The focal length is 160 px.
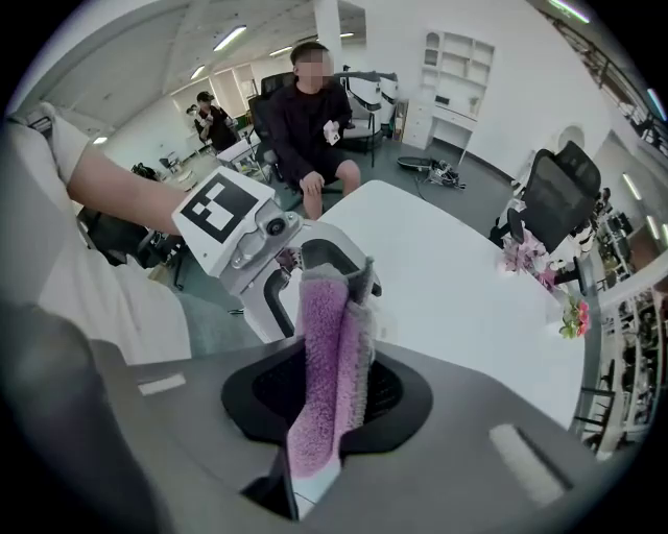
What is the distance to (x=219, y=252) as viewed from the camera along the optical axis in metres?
0.118

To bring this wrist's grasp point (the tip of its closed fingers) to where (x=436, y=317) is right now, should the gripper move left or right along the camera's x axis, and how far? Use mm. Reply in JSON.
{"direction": "right", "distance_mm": 237}

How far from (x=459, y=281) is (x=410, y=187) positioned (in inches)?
65.09

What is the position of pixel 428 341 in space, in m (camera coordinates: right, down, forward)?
(0.201, 0.170, 0.280)

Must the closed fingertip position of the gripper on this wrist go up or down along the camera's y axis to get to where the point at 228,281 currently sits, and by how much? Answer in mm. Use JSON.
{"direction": "up", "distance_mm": 33}

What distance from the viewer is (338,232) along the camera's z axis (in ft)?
0.568

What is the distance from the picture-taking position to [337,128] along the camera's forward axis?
2.704 ft

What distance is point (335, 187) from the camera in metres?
1.584

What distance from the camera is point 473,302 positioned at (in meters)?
0.301

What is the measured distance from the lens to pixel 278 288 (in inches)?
6.62

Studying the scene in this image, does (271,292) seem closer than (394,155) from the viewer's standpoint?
Yes

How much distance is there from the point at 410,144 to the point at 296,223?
302.5 centimetres

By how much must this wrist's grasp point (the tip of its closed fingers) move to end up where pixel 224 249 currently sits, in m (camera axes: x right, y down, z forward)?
(-0.085, -0.062, 0.014)

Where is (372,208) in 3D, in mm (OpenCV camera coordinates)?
(119, -159, 457)

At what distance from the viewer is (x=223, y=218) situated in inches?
4.84

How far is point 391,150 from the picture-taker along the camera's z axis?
6.629 feet

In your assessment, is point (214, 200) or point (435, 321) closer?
point (214, 200)

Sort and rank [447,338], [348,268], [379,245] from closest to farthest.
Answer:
[348,268] → [447,338] → [379,245]

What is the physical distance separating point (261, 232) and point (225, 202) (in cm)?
4.4

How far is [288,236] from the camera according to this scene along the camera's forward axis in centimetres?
15.9

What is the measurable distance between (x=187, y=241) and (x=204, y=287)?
1.741m

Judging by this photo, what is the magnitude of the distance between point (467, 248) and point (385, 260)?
25.3cm

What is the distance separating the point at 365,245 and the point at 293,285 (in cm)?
20.3

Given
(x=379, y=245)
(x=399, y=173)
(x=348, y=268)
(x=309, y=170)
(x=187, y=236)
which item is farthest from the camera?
(x=399, y=173)

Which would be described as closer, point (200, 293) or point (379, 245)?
point (379, 245)

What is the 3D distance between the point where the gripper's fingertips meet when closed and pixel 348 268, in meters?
0.084

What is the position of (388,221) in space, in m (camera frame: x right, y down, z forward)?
(0.160, -0.111, 0.429)
